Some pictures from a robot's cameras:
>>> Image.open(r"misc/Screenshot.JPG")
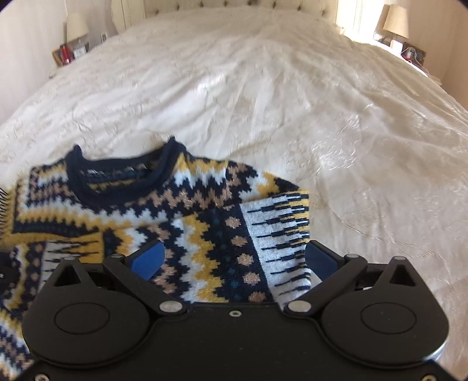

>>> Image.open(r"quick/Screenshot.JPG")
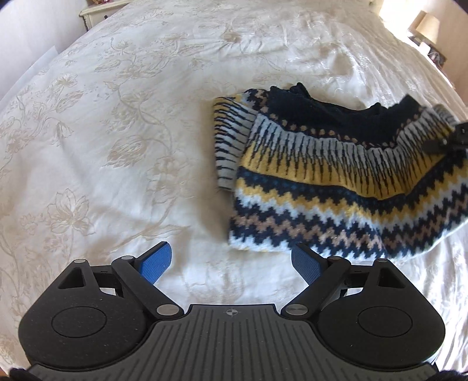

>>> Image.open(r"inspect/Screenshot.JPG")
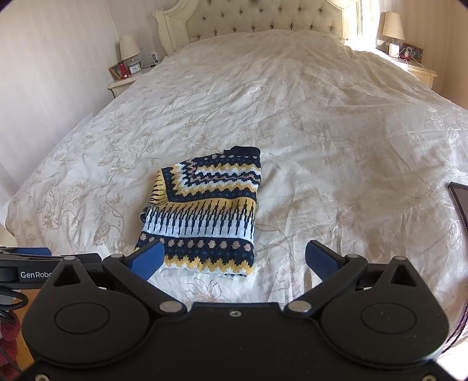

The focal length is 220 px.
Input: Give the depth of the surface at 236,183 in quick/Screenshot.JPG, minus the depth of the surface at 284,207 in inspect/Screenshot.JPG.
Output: -14.2 cm.
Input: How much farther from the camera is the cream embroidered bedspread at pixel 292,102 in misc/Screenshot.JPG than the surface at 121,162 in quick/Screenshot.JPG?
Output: 11.1 cm.
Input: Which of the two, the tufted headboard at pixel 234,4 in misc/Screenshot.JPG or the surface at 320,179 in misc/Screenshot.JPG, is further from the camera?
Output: The tufted headboard at pixel 234,4 in misc/Screenshot.JPG.
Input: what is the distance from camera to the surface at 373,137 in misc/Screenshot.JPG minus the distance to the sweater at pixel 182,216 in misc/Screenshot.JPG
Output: Approximately 5.5 cm.
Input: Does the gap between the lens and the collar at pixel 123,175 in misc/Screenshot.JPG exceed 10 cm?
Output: Yep.
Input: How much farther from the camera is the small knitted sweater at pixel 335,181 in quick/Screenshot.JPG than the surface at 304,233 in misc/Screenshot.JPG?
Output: 5.9 cm.
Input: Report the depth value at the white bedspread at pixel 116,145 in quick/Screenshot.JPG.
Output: Approximately 23.3 cm.
